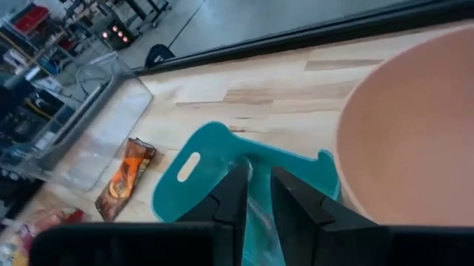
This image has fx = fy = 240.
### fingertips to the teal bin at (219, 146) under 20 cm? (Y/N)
Y

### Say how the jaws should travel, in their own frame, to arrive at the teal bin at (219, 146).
left: 3.0 cm, down: 4.8 cm and forward: 14.2 cm

